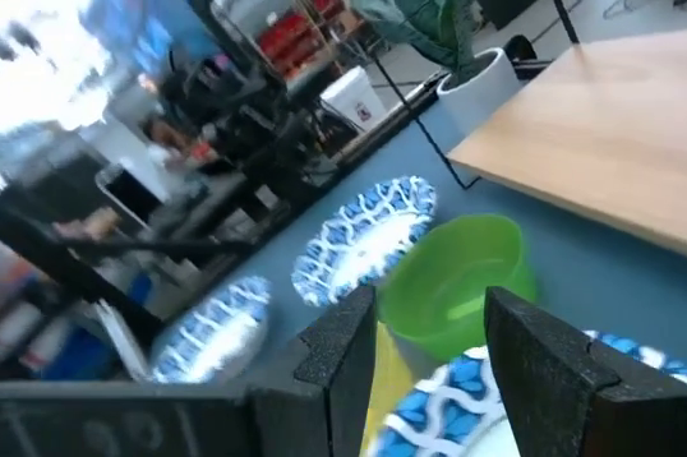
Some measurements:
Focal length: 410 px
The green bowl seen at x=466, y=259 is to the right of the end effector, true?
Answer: yes
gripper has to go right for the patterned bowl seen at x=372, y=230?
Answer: no
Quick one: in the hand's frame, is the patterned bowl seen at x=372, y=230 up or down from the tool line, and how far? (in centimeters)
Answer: 12.8 centimeters down
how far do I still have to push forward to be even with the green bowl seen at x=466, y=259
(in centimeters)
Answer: 22.5 centimeters
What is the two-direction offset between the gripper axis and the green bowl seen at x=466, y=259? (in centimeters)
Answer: 5.4 centimeters right; 9.0 centimeters down
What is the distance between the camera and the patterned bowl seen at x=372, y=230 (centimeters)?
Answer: 52.7 centimeters
